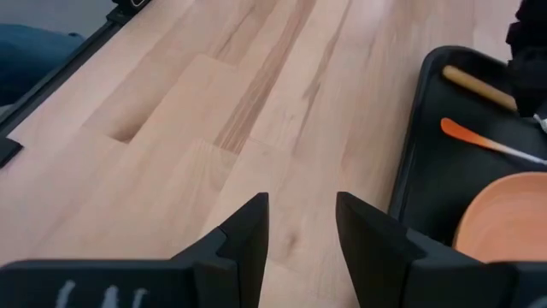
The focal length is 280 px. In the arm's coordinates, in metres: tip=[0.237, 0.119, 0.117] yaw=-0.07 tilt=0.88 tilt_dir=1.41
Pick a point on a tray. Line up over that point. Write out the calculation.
Tray: at (427, 171)
Spot straight below the gripper: (273, 258)
Gap right in the image: about 0.156 m
Gap up in the image: about 0.086 m
Image right, in the arm's axes = (cos(yaw), sin(yaw)) = (cos(-0.07), sin(-0.07)) = (0.998, -0.070)
Image up, in the arm's axes = (-sin(yaw), cos(yaw)) = (0.070, 0.998)
Move = gap right * image right + gap up * image up = 0.156 * (0.998, -0.070) + 0.086 * (0.070, 0.998) = (0.162, 0.075) m
New position = tip + move = (0.237, 0.119) + (0.162, 0.075) = (0.399, 0.194) m
Length of the move = sqrt(0.162^2 + 0.075^2) = 0.179 m
Lined up already (within 0.02 m)? 0.179 >= 0.02, so no
